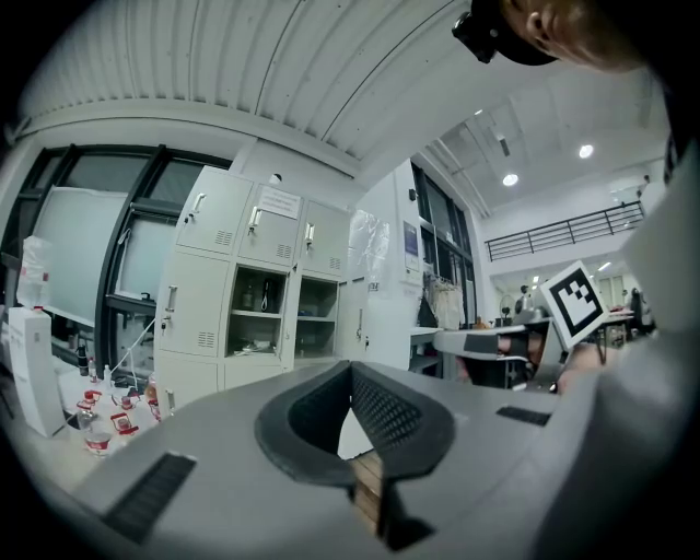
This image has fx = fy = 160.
Q: depth from camera for the lockers at column 264, row 295
A: Approximately 2.8 feet.
